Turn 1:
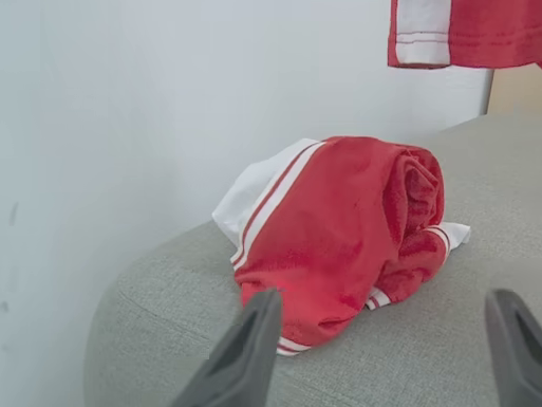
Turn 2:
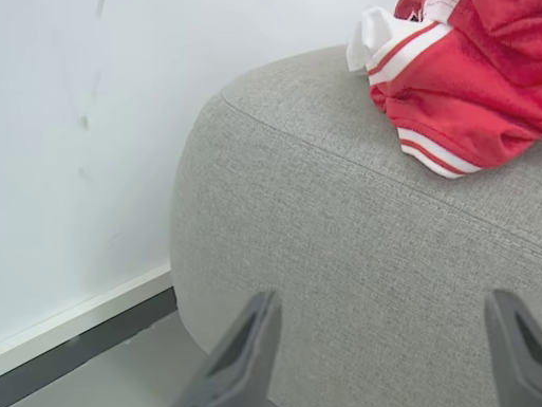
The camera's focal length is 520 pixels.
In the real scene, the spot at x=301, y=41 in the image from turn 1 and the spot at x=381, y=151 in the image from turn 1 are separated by 0.480 meters, point to point.
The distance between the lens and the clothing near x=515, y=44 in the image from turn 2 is 0.283 meters.
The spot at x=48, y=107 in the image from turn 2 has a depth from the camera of 0.469 meters.
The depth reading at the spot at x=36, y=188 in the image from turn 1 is 0.564 meters.
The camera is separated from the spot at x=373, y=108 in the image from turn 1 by 1.029 meters.
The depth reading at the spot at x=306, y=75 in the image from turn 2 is 0.400 meters.
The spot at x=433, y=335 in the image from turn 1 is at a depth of 0.358 meters.
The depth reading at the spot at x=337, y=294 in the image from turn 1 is 0.368 meters.
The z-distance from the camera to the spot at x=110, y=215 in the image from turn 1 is 0.636 meters.
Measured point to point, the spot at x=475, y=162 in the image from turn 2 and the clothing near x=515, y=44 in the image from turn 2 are 0.070 meters apart.
